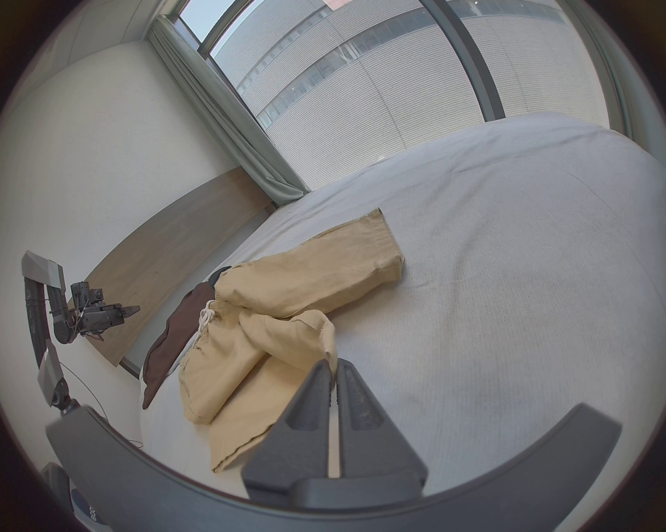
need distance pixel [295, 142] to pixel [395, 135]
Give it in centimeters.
67.3 centimeters.
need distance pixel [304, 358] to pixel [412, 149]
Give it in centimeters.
95.7 centimeters.
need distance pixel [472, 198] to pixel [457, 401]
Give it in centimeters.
26.6 centimeters.
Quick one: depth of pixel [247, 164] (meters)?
1.112 meters.
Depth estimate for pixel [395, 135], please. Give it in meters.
0.909 meters.
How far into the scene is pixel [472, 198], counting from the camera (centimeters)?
21.7 centimeters.
